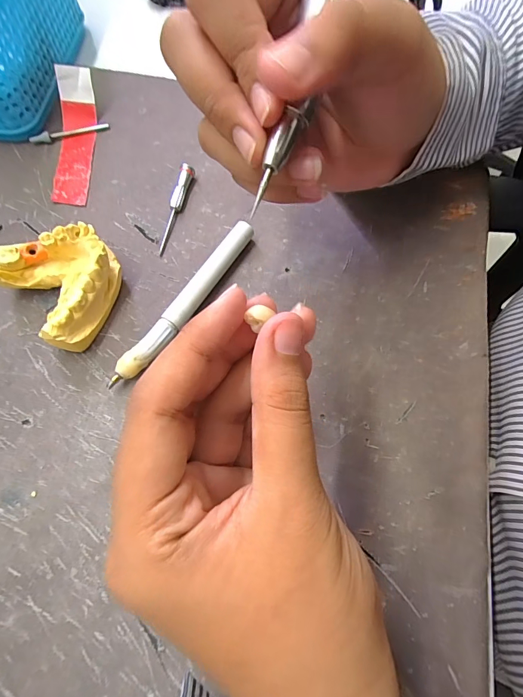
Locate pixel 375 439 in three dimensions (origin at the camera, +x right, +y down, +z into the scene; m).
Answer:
(0.056, 0.045, 0.183)

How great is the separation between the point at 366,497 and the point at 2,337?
201 millimetres

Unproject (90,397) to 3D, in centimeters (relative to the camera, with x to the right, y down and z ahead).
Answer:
(-8.6, 2.5, 18.5)

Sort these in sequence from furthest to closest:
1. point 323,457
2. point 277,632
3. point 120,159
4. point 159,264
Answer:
point 120,159 > point 159,264 > point 323,457 > point 277,632

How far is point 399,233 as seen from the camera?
224 millimetres

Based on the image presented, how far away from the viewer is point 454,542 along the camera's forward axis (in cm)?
16.9

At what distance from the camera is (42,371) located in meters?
0.19

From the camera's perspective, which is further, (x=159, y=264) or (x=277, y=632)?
(x=159, y=264)

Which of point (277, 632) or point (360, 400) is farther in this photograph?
point (360, 400)

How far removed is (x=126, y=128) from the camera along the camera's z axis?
0.802 feet

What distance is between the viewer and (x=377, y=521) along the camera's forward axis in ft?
0.56

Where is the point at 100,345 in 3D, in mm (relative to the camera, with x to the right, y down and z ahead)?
(-85, -2, 195)

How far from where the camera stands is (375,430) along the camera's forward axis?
0.18 m

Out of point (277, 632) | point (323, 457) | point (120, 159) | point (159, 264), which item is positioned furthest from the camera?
point (120, 159)

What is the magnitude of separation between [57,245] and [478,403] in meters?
0.23

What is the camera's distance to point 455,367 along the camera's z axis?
196mm

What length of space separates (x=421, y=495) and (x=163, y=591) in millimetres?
131

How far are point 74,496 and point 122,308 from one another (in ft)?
0.31

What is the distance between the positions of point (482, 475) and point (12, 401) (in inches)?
9.16

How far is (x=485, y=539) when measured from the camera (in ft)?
0.56

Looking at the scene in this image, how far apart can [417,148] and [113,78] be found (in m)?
0.22

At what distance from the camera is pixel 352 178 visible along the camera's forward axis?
0.18 m

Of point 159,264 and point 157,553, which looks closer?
point 157,553
